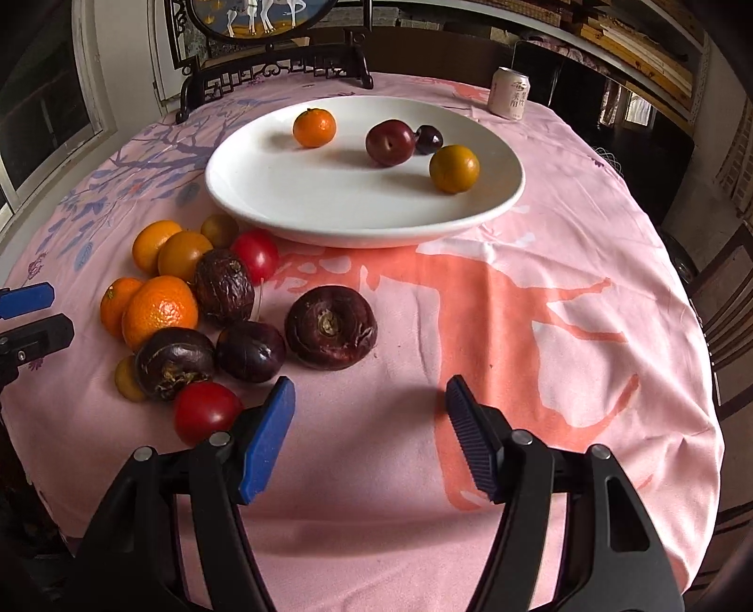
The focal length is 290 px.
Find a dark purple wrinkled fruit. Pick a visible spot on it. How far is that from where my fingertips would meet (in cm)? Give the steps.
Where the fingertips would meet: pixel (375, 387), depth ≈ 12.9 cm
Dark purple wrinkled fruit: pixel (330, 324), depth ≈ 12.2 cm
Ahead = object depth − fingertip depth = 12.2 − 12.9 = -0.7 cm
Right of the fingertips ≈ -1.9 cm
Down from the fingertips ≈ -2.9 cm
Distance = √(ahead² + right² + down²) = √((-0.7)² + (-1.9)² + (-2.9)²) = 3.5 cm
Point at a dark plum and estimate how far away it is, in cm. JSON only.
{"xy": [429, 141], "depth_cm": 22.2}
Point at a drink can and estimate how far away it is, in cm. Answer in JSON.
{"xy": [508, 96], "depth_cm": 33.4}
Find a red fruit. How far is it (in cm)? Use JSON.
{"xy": [207, 406], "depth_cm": 9.1}
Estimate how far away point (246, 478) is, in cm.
6.1
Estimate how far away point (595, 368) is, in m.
0.124
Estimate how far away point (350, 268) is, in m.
0.161
